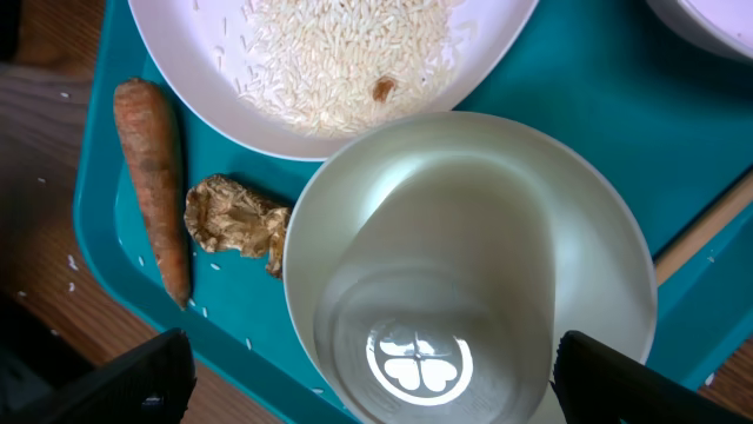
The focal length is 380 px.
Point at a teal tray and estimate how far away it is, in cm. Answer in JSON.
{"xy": [588, 81], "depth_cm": 14.0}
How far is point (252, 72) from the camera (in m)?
0.180
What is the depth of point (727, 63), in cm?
12.6
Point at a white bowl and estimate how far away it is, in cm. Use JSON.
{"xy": [472, 259], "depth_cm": 8.2}
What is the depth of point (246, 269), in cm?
20.9
